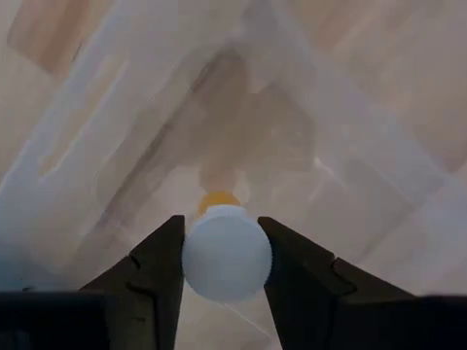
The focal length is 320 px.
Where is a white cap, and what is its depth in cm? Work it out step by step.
Pixel: (227, 248)
Edge pixels: (227, 205), (227, 300)
Apparent size = 300 − 205 = 95 px
Real size ≈ 2.8 cm
Depth = focal length × real size / apparent size = 320 × 2.8 / 95 = 9.4 cm
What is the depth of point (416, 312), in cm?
3.9
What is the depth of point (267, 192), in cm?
18.0
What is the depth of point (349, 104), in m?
0.16
